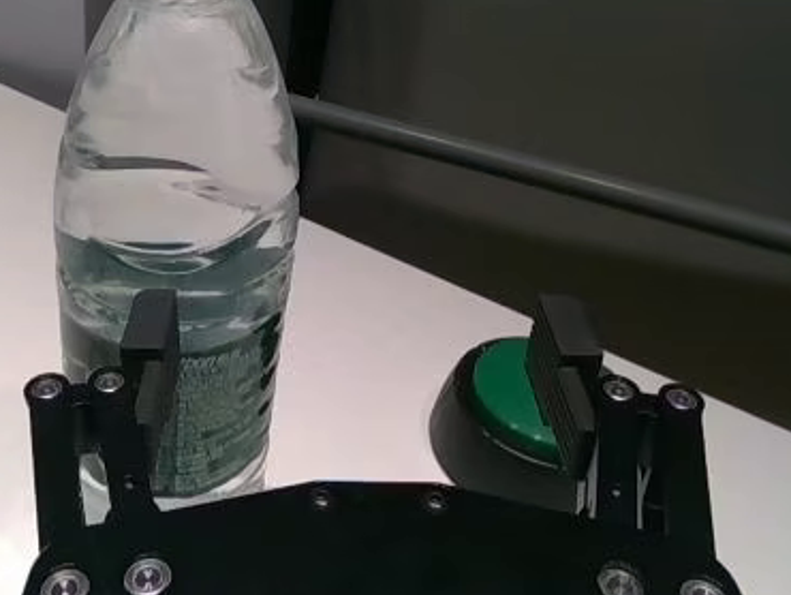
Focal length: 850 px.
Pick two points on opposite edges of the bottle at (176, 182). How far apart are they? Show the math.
Real size ≈ 5.5 cm
Edges: (56, 182), (296, 182)
Size in pixels = 296 - 56 = 240 px
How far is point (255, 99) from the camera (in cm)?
18.7
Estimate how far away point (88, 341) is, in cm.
20.3
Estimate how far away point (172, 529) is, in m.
0.108
